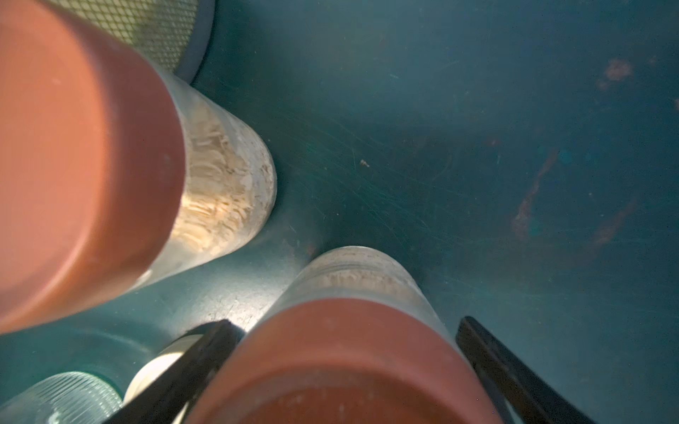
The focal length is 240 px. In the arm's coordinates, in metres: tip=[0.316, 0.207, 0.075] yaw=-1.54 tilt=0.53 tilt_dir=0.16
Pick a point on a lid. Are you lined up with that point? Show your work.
Lid: pixel (93, 145)
Going straight down, the gripper lands at: (348, 287)
Gap right in the picture ≈ -0.052 m
Gap up in the picture ≈ 0.059 m
Picture right, in the arm's axes = (cos(yaw), sin(yaw)) = (cos(-1.54), sin(-1.54)) = (0.031, -1.000)
Picture up, in the arm's axes = (-sin(yaw), cos(yaw)) = (1.000, 0.031)
Move = gap right × picture right + gap up × picture up = -0.052 × (0.031, -1.000) + 0.059 × (1.000, 0.031) = (0.057, 0.054) m
Target = tip + move = (0.316, 0.207) + (0.057, 0.054) = (0.373, 0.261) m
Distance to move = √(0.057² + 0.054²) = 0.079 m
Lined up (within 0.02 m)? 0.079 ≥ 0.02, so no
